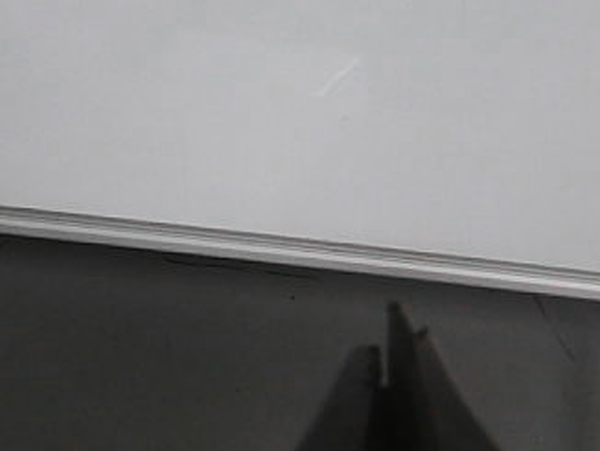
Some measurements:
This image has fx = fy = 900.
Estimate the distance from the camera to the spot at pixel [507, 107]. In inches, please.
16 in
Quick one: how much further out is the spot at pixel [201, 450] than the spot at pixel [172, 61]? In inches, please.
28 in
Give an estimate of the distance between the spot at pixel [172, 61] and the spot at pixel [201, 450]. In inches, please.
31 in
For this image, determine the depth of the spot at pixel [137, 429]. In inches, please.
45 in
Measure how far the spot at pixel [354, 216] and the spot at pixel [137, 429] are from each other. In inches, please.
30 in
As seen in the photo, which lies farther from the camera: the spot at pixel [157, 207] or the spot at pixel [61, 354]?
the spot at pixel [61, 354]
Camera distance of the spot at pixel [354, 216]? In inches, please.
18 in
Length of the straight line joining the spot at pixel [61, 354] and the spot at pixel [507, 107]? In inches, please.
35 in
